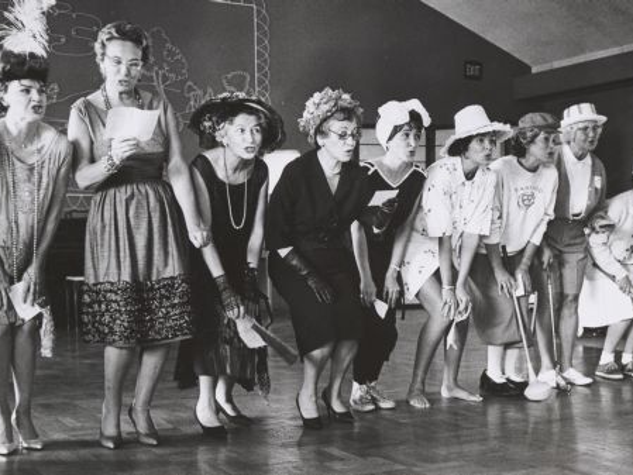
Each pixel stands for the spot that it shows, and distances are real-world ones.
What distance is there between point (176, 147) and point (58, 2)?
20.5 ft

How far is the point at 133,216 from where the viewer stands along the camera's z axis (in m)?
3.56

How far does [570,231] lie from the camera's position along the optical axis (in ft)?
16.9

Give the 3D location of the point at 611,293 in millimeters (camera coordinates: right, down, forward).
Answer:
(1723, 330, 5449)

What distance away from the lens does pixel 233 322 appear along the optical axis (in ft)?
13.1

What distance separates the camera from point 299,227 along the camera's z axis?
13.4 ft

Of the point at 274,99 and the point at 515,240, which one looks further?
the point at 274,99

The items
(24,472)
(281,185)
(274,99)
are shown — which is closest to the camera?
(24,472)

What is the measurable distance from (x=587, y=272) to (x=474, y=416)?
1644 millimetres

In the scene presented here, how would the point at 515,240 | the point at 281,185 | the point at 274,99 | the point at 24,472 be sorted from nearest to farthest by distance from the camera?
1. the point at 24,472
2. the point at 281,185
3. the point at 515,240
4. the point at 274,99

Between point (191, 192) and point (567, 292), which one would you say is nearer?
point (191, 192)

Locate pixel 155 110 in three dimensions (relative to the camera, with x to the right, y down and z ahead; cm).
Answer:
(-62, -49, 358)

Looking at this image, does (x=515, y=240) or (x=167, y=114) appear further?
(x=515, y=240)

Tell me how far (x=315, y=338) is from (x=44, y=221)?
1.24 metres

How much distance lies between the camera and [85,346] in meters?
7.57

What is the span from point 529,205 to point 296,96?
6064 mm

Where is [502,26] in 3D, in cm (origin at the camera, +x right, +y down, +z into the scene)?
(225, -255, 1124)

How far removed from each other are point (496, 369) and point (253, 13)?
21.5ft

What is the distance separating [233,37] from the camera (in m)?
10.2

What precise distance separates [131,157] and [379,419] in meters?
1.67

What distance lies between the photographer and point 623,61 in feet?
33.5

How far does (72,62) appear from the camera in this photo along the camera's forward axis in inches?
365

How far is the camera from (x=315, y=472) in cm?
325
